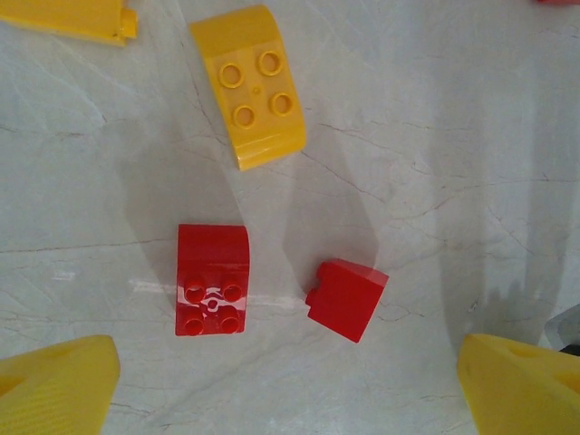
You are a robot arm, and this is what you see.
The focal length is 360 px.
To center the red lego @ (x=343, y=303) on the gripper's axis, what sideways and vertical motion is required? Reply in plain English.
It's 0.028 metres to the right and 0.043 metres down.
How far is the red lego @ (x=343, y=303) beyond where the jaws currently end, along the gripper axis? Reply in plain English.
0.073 metres along the approach axis.
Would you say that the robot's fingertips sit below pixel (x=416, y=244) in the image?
Yes.
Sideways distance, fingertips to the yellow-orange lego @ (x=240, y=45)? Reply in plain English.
That's 0.017 metres to the left.
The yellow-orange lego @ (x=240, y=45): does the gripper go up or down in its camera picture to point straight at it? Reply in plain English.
Needs to go up.
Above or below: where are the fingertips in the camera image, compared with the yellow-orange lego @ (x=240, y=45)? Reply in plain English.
In the camera image, the fingertips are below the yellow-orange lego @ (x=240, y=45).
